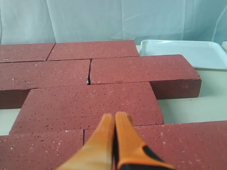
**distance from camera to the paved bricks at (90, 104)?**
34.5 cm

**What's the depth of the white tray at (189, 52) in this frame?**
63.0 cm

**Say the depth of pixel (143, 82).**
39.9 cm

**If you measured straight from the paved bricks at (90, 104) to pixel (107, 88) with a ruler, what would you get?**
5.5 cm

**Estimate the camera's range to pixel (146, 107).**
33.3 cm

